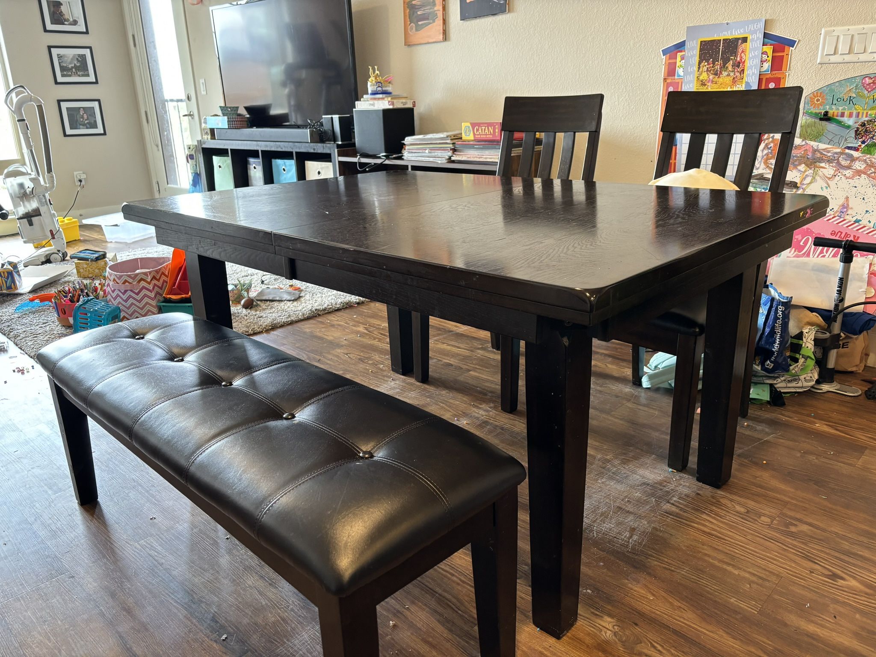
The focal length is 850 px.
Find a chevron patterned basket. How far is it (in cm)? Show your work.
Pixel: (137, 285)
Edges: (114, 305), (168, 258)
Size in the image = √((168 - 114)² + (305 - 258)²) = 72 px
Actual size ≈ 28.5 cm
Depth = focal length · actual size / size in the image = 850 · 28.5 / 72 = 336.5 cm
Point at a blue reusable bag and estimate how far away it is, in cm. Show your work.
Pixel: (773, 331)
Edges: (773, 373), (774, 286)
Size in the image = √((774 - 773)² + (373 - 286)²) = 87 px
Actual size ≈ 27.5 cm
Depth = focal length · actual size / size in the image = 850 · 27.5 / 87 = 268.7 cm
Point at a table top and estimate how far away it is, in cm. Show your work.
Pixel: (496, 229)
Edges: (128, 213), (816, 218)
Size in the image = √((816 - 128)² + (218 - 213)²) = 688 px
Actual size ≈ 153.7 cm
Depth = focal length · actual size / size in the image = 850 · 153.7 / 688 = 189.9 cm
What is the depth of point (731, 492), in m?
2.253
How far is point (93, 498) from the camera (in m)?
2.285
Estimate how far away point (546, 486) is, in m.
1.742
